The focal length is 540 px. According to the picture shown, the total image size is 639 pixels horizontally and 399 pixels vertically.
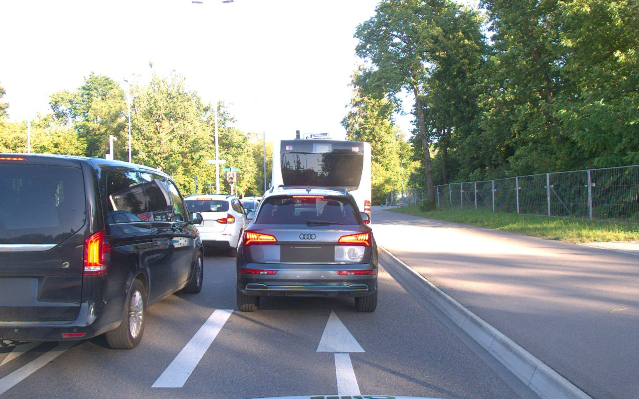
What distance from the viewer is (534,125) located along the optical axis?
28192 millimetres

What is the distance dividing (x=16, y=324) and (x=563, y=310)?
569 centimetres

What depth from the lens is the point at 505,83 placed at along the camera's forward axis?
34.9 m

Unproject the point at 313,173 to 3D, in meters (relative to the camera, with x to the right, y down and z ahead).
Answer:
(-0.27, -0.53, 13.29)

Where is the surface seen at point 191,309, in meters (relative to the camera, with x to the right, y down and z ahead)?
(-1.81, 1.47, 7.32)

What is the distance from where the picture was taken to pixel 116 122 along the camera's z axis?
75607 millimetres

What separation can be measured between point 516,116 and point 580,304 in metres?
23.7

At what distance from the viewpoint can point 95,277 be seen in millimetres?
4493

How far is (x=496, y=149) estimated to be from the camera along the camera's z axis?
115ft

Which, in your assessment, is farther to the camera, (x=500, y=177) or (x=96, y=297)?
(x=500, y=177)

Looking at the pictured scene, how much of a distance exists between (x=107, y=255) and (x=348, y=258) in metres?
2.93

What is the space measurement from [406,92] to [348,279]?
36.4 metres

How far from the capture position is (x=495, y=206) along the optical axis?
30.5 m

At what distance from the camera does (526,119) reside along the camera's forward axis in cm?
2894

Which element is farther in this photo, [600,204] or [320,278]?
[600,204]

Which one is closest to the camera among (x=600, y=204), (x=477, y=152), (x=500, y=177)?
(x=600, y=204)

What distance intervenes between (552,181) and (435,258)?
1549 centimetres

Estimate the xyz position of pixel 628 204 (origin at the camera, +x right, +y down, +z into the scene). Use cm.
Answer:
(1162, 29, 2058)

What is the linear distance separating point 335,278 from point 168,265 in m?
2.03

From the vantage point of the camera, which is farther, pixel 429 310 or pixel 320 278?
pixel 429 310

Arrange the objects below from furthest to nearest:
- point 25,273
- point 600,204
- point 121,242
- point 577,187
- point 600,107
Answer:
point 577,187 → point 600,204 → point 600,107 → point 121,242 → point 25,273

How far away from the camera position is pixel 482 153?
1387 inches

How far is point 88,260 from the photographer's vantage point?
15.0 feet
